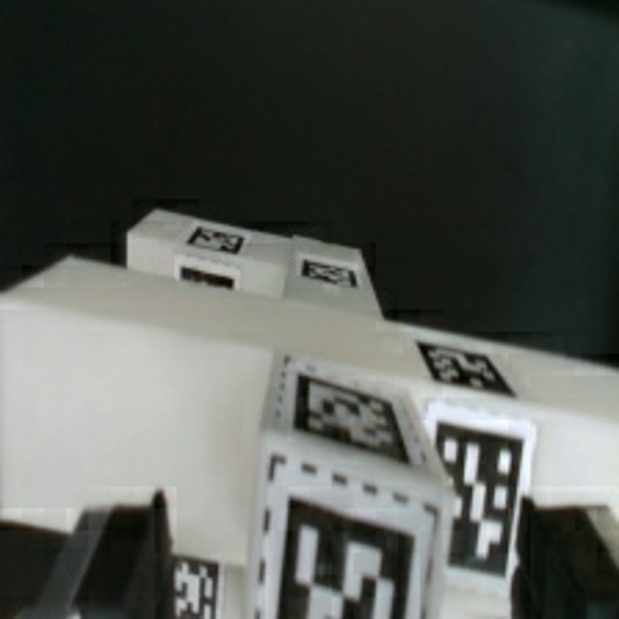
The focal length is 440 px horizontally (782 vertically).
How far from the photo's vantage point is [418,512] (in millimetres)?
74

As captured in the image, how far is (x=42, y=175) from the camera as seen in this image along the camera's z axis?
190 mm

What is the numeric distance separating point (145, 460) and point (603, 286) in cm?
19.4

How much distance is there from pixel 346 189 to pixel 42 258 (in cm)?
13.6

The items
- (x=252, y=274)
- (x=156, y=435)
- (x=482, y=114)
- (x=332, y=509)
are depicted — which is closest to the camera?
(x=332, y=509)

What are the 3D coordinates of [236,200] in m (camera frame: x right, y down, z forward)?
(-0.034, -0.026, 0.191)

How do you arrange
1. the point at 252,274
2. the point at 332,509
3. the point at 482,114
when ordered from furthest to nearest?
the point at 482,114 → the point at 252,274 → the point at 332,509

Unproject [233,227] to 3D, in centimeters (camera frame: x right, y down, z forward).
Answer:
(-3.4, -1.8, 18.6)

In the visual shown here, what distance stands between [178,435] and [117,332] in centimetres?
2.0

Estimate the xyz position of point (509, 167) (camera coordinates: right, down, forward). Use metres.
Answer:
(0.085, -0.033, 0.189)

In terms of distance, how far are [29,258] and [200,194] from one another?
7.9cm

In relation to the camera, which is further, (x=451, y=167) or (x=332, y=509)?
(x=451, y=167)

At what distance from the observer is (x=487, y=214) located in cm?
19.2

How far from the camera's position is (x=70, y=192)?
0.191 m

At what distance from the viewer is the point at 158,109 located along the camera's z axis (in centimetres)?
18.6

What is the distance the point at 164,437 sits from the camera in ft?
0.362

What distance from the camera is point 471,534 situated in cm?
11.4

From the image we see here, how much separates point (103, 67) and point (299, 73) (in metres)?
0.082

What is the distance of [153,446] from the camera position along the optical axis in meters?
0.111

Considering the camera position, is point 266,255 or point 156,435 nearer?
point 156,435

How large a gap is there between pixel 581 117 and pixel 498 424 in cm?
11.9

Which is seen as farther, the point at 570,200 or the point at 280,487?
the point at 570,200

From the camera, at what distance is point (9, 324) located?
10.8 centimetres
